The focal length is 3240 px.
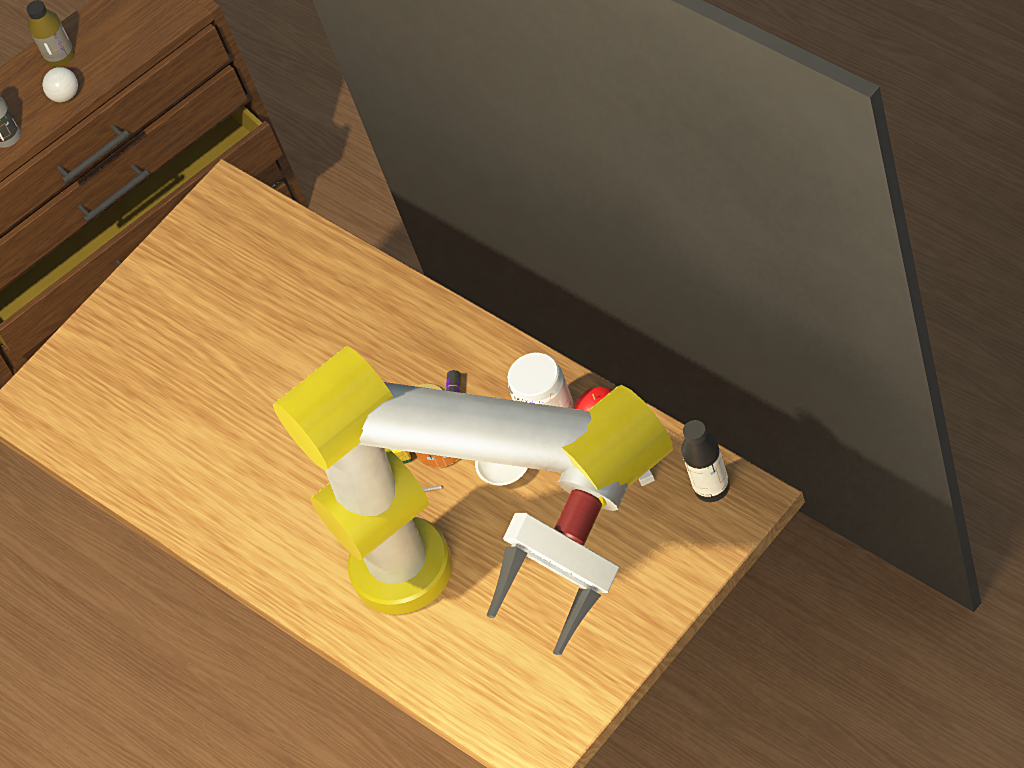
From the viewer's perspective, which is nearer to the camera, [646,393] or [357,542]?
[357,542]

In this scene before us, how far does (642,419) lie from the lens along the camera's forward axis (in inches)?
159.63

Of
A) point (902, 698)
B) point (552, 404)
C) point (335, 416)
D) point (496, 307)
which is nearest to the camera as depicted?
point (335, 416)

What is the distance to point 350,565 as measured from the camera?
14.503 feet

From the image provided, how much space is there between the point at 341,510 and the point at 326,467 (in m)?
0.21

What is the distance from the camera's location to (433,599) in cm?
439.6

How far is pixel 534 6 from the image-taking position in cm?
443.5

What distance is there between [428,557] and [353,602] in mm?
124

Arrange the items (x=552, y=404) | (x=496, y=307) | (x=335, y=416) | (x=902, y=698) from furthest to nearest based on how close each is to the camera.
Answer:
(x=496, y=307) → (x=902, y=698) → (x=552, y=404) → (x=335, y=416)

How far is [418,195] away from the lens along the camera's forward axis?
17.267 ft

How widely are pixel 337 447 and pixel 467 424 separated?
16.5 cm

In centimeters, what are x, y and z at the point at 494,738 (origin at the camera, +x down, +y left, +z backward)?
(46.6, 2.3, -426.1)

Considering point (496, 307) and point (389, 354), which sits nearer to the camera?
point (389, 354)

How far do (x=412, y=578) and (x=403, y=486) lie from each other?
0.614 ft

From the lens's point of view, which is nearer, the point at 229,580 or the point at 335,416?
the point at 335,416

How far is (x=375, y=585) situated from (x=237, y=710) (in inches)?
35.07

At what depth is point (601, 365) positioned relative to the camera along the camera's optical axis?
528.8cm

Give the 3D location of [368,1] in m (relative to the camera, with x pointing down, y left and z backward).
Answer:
(-0.567, 0.213, -4.804)

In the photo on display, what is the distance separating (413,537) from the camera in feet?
14.26

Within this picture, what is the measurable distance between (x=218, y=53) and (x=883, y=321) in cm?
143.3

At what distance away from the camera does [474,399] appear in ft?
13.30

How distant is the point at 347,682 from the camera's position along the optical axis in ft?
17.04

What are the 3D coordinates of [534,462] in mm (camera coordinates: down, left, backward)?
(98, -28, -4060)
